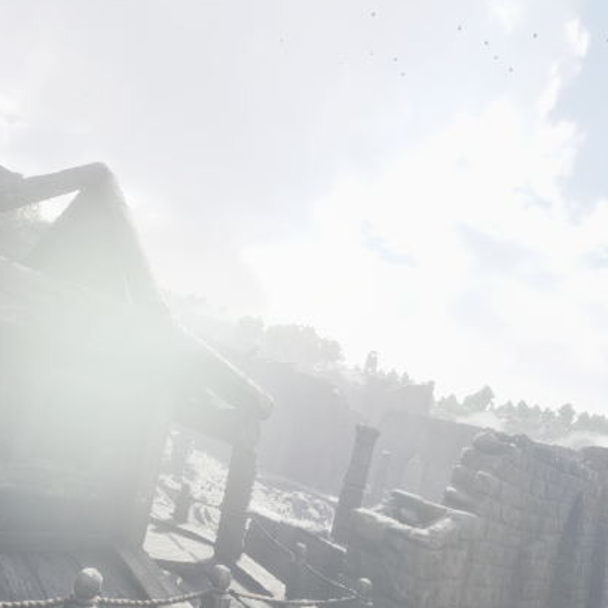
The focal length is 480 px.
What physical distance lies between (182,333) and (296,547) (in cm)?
342

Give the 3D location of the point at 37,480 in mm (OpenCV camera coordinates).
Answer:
(-3008, 1997, 5000)

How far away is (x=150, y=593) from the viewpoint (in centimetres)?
500

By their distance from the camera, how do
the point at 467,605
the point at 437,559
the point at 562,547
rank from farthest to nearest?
the point at 562,547 → the point at 467,605 → the point at 437,559

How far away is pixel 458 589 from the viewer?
26.3ft

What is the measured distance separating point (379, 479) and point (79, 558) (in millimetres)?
22929

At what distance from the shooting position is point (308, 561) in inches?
342

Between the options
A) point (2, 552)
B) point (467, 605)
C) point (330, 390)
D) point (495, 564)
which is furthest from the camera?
point (330, 390)

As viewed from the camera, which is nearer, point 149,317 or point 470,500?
point 149,317

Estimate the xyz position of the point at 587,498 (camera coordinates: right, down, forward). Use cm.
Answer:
(891, 625, 1661)

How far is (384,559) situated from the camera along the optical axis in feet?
25.0

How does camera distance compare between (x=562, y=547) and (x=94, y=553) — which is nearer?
(x=94, y=553)

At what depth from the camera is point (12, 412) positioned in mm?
4921

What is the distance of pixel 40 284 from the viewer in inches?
203

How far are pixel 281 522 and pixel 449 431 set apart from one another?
31.2 meters

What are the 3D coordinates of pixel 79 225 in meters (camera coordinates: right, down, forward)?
(-5.05, -1.76, 10.06)

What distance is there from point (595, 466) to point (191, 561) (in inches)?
710

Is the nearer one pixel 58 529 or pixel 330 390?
pixel 58 529

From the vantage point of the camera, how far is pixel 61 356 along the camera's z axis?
536 cm

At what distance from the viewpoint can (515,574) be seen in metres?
11.3

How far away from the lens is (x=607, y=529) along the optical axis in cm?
1788

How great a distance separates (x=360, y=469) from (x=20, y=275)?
930cm

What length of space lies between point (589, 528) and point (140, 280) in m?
17.6
